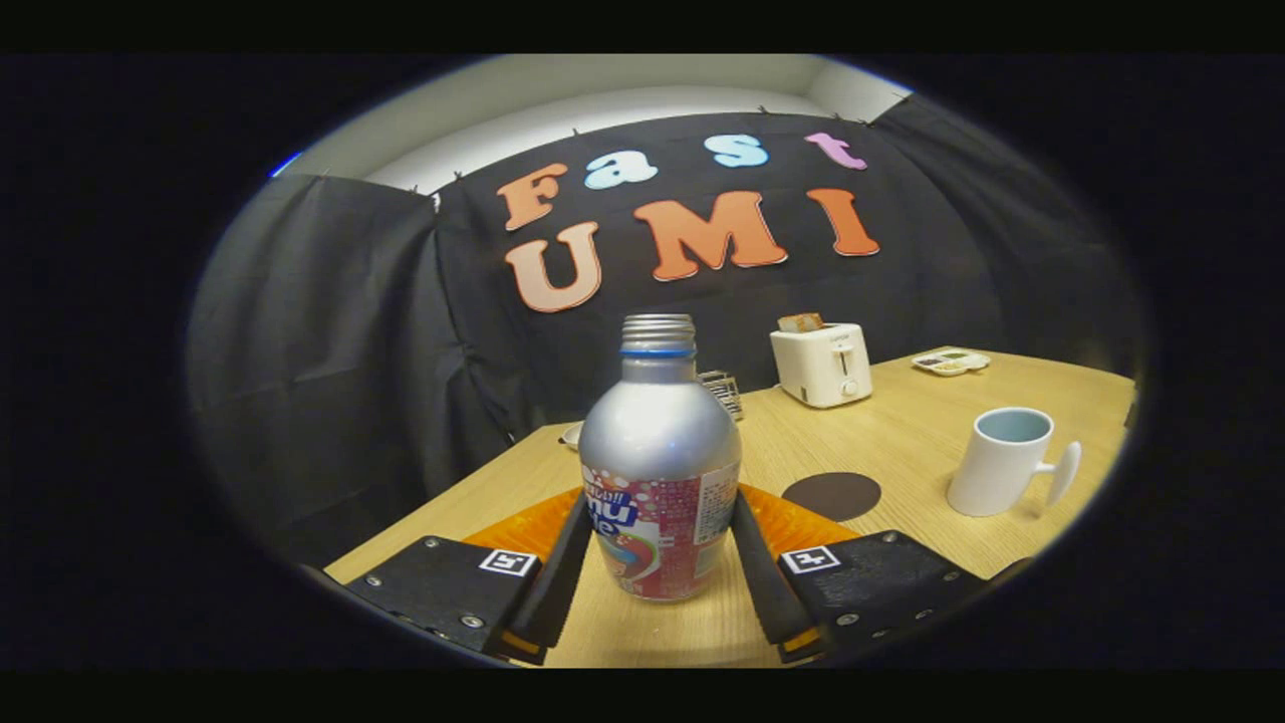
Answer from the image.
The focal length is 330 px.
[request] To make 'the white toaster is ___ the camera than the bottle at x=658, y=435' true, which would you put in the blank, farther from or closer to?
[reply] Farther from
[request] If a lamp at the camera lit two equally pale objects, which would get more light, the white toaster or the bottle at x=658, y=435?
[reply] The bottle
